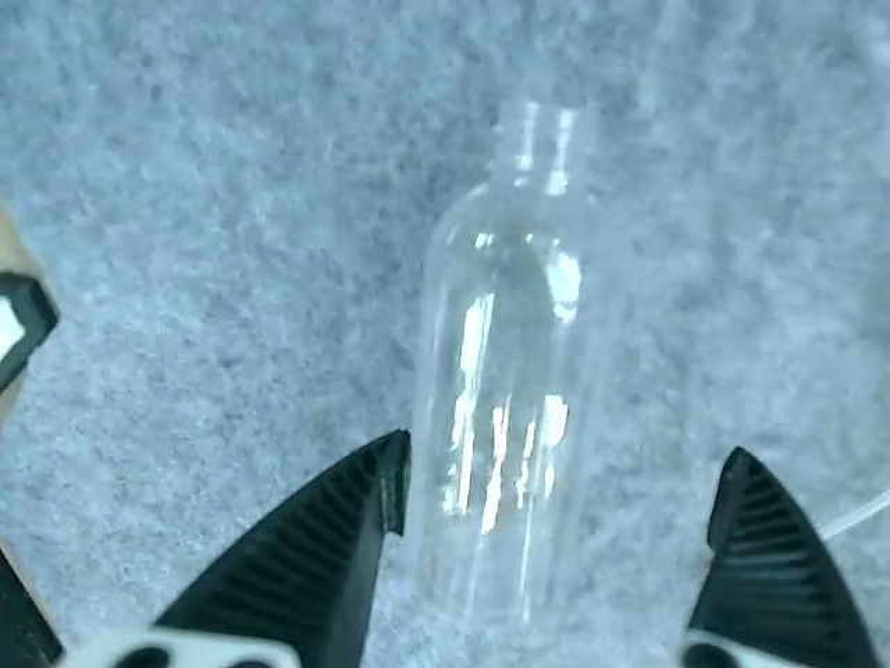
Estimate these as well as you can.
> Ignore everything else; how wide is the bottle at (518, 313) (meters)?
about 0.046m
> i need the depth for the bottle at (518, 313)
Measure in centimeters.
about 15.4cm
